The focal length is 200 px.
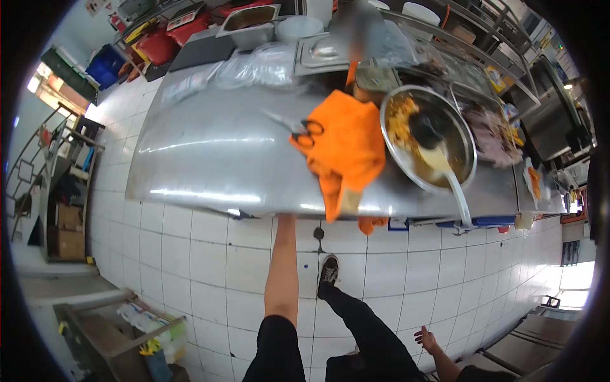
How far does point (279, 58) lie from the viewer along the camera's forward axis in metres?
0.385

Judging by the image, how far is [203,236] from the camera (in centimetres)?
123.2

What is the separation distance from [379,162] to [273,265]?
13.26 inches

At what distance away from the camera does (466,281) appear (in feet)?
3.574

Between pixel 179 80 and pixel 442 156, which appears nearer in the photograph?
pixel 442 156

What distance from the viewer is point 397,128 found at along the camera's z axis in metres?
0.350

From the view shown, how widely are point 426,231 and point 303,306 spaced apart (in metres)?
0.998

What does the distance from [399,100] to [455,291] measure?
62.31 inches

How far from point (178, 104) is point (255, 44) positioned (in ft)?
0.926

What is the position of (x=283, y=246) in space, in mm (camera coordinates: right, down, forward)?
(-52, 127, 480)

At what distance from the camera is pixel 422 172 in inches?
14.19

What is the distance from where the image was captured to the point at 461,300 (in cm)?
105.4

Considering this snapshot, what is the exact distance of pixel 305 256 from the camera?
117.8cm

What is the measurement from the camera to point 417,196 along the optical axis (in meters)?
0.360

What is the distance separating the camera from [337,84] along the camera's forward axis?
1.385ft

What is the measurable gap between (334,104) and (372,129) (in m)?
0.095

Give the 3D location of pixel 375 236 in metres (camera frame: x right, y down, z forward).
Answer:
(0.467, 0.268, 1.195)

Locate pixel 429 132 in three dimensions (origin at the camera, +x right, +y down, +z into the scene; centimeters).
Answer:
(25.3, -12.6, 31.7)

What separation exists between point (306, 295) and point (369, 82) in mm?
1174
